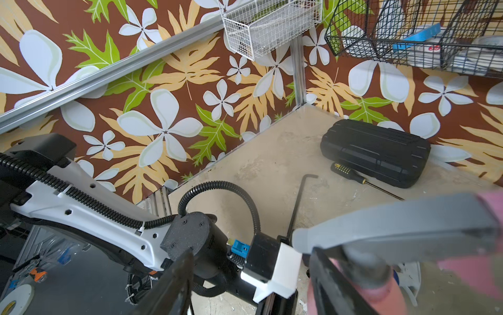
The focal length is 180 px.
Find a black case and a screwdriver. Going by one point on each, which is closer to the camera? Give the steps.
Black case: pixel (386, 153), depth: about 45.8 cm
Screwdriver: pixel (346, 172), depth: about 50.6 cm
Compare the depths: 45.8 < 50.6
Closer: black case
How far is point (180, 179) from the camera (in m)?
0.750
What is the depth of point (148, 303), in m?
0.061
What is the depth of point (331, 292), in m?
0.070
